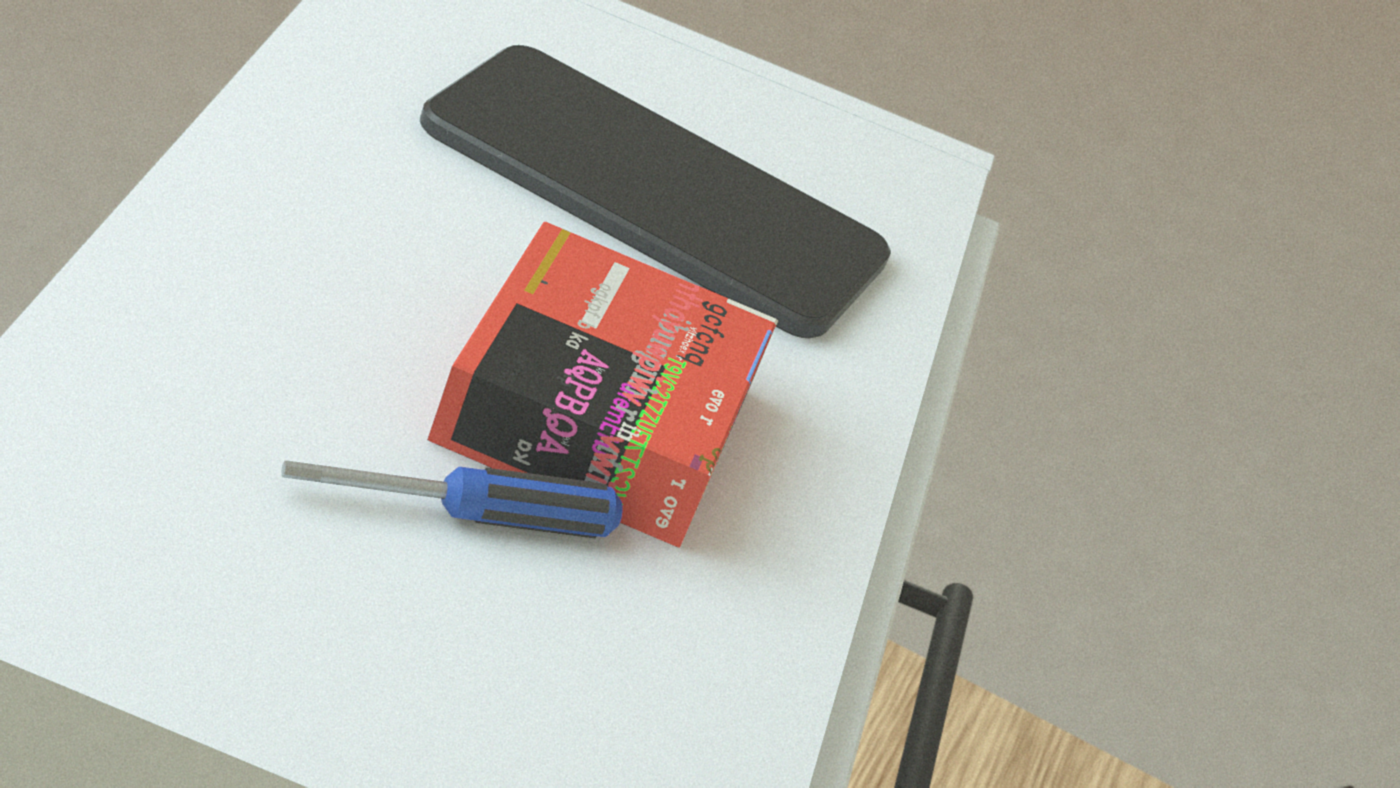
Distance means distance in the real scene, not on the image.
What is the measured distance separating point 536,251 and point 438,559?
0.390ft

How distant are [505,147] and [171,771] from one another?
295 mm

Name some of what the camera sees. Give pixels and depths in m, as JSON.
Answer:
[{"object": "phone", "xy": [658, 188], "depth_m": 0.863}, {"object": "screwdriver", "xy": [492, 496], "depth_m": 0.701}]

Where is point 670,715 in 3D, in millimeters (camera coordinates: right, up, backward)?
(-8, -83, -673)

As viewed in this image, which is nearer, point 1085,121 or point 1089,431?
point 1089,431

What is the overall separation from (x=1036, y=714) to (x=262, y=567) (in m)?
2.22

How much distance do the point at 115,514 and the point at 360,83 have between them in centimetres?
24.8

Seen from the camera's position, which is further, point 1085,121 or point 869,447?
point 1085,121

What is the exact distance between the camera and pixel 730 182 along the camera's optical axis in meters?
0.88

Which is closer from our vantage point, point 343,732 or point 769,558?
point 343,732

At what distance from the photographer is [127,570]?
0.65m

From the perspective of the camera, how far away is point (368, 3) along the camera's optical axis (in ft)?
3.00

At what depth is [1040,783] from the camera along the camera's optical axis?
67.35 inches

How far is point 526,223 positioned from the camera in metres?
0.84

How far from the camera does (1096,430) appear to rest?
10.842ft

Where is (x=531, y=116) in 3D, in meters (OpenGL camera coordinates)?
(-0.056, 0.093, -0.873)

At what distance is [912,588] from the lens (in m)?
0.89

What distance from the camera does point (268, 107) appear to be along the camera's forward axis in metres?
0.84
